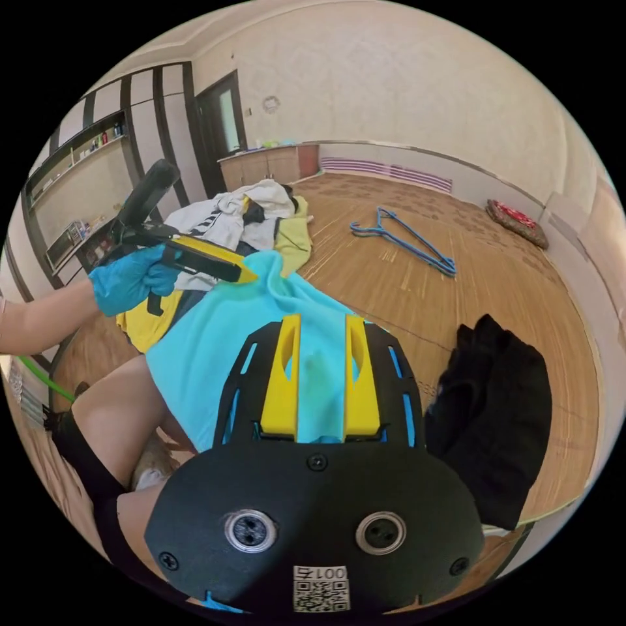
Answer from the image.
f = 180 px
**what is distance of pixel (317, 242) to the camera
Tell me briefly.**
About 0.506 m.

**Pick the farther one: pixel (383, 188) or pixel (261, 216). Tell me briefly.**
The more distant is pixel (383, 188).

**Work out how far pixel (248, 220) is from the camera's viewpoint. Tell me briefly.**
0.462 m from the camera.

